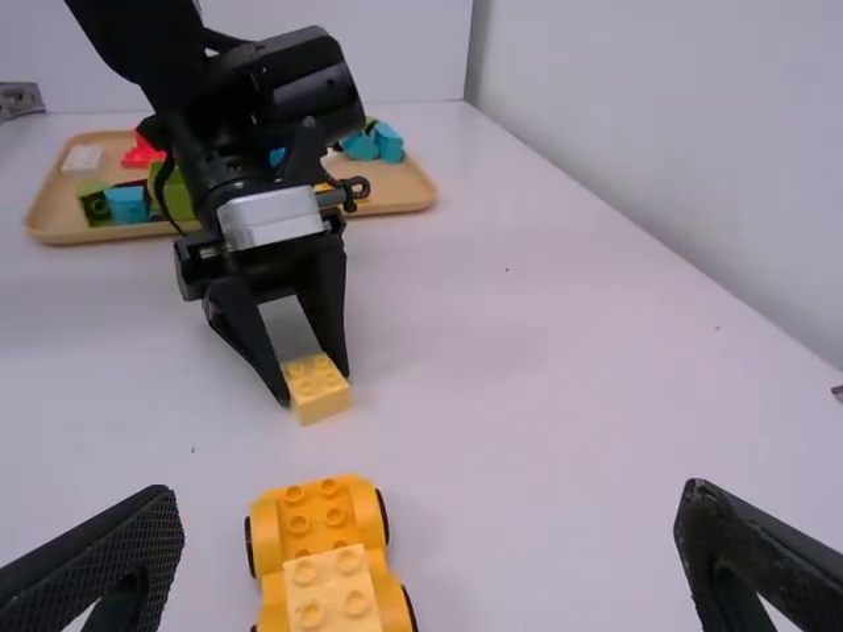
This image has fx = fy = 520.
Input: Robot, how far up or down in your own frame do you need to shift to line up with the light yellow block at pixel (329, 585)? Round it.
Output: down: 10 centimeters
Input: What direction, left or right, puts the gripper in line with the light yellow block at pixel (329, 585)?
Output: left
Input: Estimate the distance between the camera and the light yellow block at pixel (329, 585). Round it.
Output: 19 centimeters
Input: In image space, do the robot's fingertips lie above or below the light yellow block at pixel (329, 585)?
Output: above
